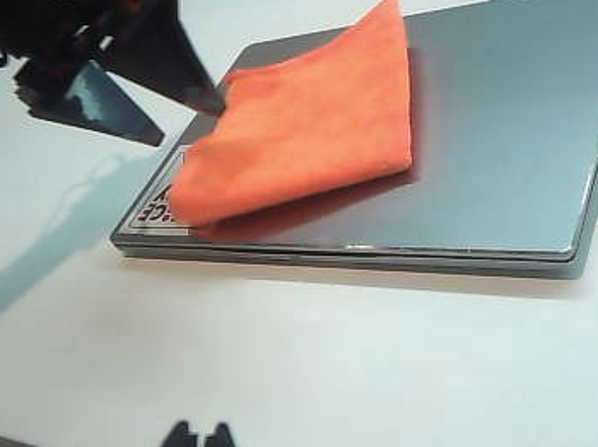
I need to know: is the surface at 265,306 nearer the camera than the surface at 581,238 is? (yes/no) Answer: no
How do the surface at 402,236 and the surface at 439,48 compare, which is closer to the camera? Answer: surface at 402,236
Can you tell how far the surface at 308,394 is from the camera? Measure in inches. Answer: 15.6
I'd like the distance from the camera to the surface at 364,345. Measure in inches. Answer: 15.8
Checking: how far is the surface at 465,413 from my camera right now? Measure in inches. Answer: 13.8
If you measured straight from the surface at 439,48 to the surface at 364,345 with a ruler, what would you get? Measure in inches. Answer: 9.0
